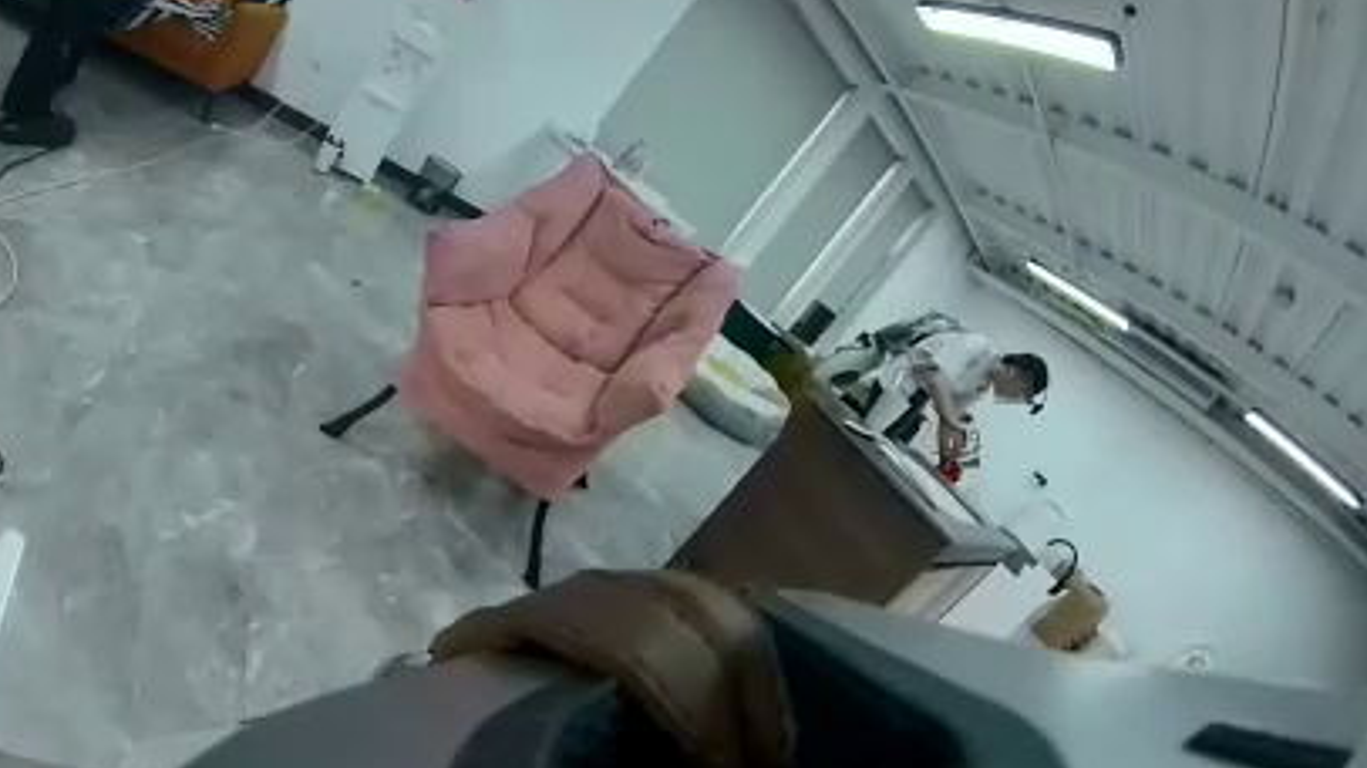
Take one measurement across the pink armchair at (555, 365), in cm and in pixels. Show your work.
Actual span: about 53.0 cm
Opposite edges: (424, 269), (636, 425)
Apparent span = sqrt((636 - 424)^2 + (425 - 269)^2) = 263 px
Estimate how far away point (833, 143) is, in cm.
400.8
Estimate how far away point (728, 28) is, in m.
3.126
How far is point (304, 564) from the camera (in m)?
0.737
